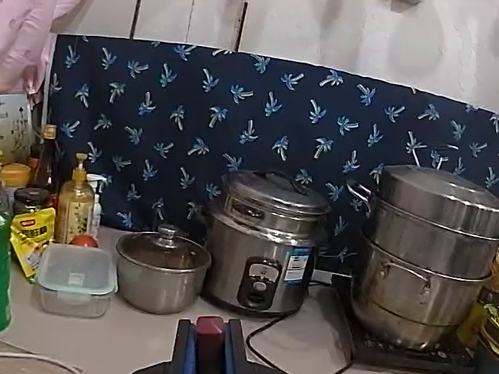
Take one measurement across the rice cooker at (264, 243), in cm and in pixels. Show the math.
Actual size ≈ 22.3 cm
Edges: (209, 228), (316, 259)
Apparent size = sqrt((316 - 209)^2 + (259 - 228)^2) = 111 px
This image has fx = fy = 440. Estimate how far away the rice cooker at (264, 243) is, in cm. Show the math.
Depth = focal length * actual size / apparent size = 440 * 22.3 / 111 = 88.4 cm
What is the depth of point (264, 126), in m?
1.042
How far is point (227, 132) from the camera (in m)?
1.062
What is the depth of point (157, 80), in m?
1.048
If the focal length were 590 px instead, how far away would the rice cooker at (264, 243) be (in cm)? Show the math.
Depth = focal length * actual size / apparent size = 590 * 22.3 / 111 = 118.5 cm
